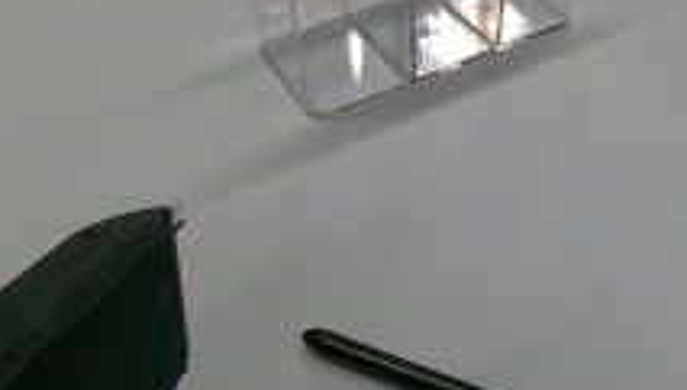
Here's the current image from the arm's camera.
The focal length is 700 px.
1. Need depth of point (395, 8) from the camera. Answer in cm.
Around 24.8 centimetres.
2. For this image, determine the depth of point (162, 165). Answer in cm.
Around 25.9 centimetres.
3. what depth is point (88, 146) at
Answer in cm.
Around 26.9 centimetres.
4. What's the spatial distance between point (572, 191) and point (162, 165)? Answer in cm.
Around 14.5 centimetres.
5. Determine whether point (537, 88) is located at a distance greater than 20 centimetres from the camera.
Yes.
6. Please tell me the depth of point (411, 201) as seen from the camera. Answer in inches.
Around 9.3 inches.
